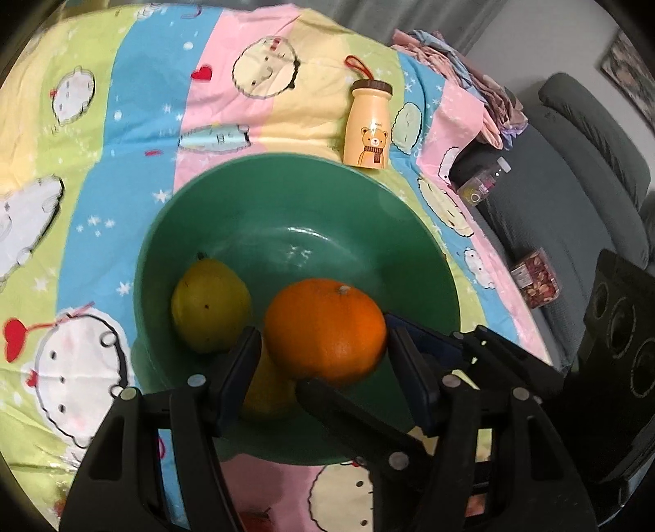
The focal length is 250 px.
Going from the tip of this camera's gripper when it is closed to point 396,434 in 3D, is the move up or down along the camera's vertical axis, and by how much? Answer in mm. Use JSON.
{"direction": "down", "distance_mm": 19}

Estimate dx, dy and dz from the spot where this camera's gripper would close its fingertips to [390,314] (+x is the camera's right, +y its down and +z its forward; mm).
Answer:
(36, -8, 8)

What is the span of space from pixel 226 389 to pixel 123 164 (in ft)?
0.991

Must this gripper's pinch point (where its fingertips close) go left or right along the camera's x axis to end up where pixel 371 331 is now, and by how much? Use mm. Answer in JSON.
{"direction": "right", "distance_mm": 19}

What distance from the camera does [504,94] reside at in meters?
0.398

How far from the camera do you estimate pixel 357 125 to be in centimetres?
31.7

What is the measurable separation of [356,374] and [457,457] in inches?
2.26

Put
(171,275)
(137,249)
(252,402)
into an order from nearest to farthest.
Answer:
(252,402) < (171,275) < (137,249)

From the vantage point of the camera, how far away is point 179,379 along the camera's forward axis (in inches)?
3.79

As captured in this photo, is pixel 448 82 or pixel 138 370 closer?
pixel 138 370

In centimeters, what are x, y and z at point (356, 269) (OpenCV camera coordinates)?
(2.7, 0.2, 23.8)

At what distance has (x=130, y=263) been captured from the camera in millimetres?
162

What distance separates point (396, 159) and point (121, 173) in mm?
467

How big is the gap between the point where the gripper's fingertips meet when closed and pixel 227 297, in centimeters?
6.2

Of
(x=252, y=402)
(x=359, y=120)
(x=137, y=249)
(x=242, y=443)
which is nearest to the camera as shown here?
(x=242, y=443)

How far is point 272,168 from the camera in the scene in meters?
0.181

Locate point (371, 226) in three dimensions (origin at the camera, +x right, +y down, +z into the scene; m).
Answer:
(0.038, -0.037, 0.222)

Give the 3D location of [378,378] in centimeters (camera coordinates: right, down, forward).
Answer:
(3.5, 7.7, 16.1)

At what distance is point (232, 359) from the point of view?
0.086m

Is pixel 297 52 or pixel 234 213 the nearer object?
pixel 234 213

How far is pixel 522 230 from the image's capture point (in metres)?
0.495

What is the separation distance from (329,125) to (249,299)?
1.069 ft

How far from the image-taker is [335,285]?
11.6cm

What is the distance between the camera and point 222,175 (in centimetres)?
15.4

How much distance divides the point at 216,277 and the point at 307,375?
0.274 feet

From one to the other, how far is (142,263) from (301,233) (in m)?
0.150
